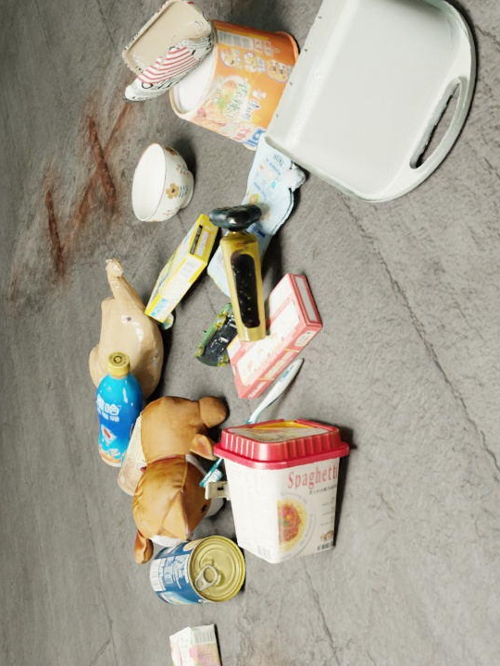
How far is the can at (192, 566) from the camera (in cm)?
102.6
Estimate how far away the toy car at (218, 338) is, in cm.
106.4
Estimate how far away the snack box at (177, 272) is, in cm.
115.9
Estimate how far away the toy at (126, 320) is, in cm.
122.9
